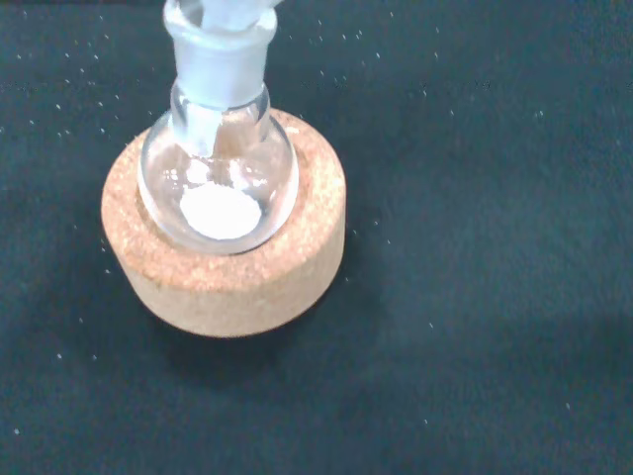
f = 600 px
Given the spot at pixel (195, 337) and the spot at pixel (488, 30), the farther one from the lens is the spot at pixel (488, 30).
Measured from the camera, the spot at pixel (504, 106) is 305 mm away.
In this image, the depth of the spot at pixel (33, 26) is roughly 321 mm.
As far as I can tell, the spot at pixel (364, 56) is 319 mm from the camera.
